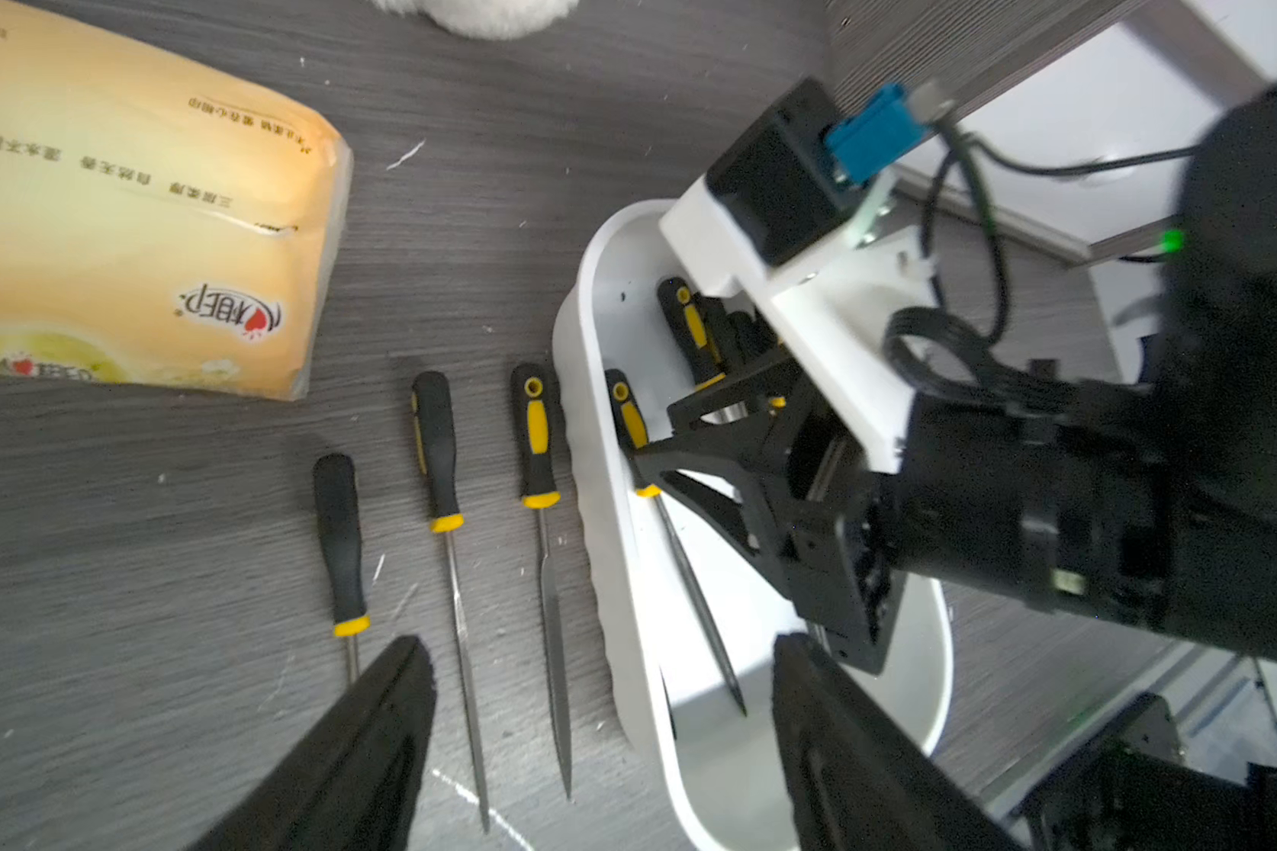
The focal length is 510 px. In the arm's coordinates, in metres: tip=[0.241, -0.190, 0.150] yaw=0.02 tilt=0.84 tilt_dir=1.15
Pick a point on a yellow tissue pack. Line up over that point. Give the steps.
Yellow tissue pack: pixel (98, 200)
Going straight down, the gripper lands at: (454, 590)
Offset right in the picture ≈ -0.122 m
Offset up in the picture ≈ 0.112 m
Picture right, in the arm's axes = (cos(yaw), sin(yaw)) = (cos(0.02), sin(0.02)) = (1.000, 0.020)
Picture up, in the arm's axes = (-sin(yaw), cos(yaw)) = (-0.020, 1.000)
Move = offset right × picture right + offset up × picture up = -0.122 × (1.000, 0.020) + 0.112 × (-0.020, 1.000) = (-0.124, 0.110) m
New position = tip + move = (0.241, -0.190) + (-0.124, 0.110) = (0.117, -0.080) m
Distance to move = √((-0.124)² + 0.110²) = 0.166 m
Lined up before moving (within 0.02 m)? 0.166 ≥ 0.02, so no
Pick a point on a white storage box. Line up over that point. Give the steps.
White storage box: pixel (718, 757)
Going straight down, the gripper lands at: (454, 590)
Offset right in the picture ≈ 0.122 m
Offset up in the picture ≈ -0.070 m
Picture right, in the arm's axes = (cos(yaw), sin(yaw)) = (cos(0.02), sin(0.02)) = (1.000, 0.020)
Picture up, in the arm's axes = (-sin(yaw), cos(yaw)) = (-0.020, 1.000)
Move = offset right × picture right + offset up × picture up = 0.122 × (1.000, 0.020) + (-0.070) × (-0.020, 1.000) = (0.123, -0.068) m
New position = tip + move = (0.241, -0.190) + (0.123, -0.068) = (0.364, -0.258) m
Distance to move = √(0.123² + (-0.068)²) = 0.141 m
Lined up before moving (within 0.02 m)? 0.141 ≥ 0.02, so no
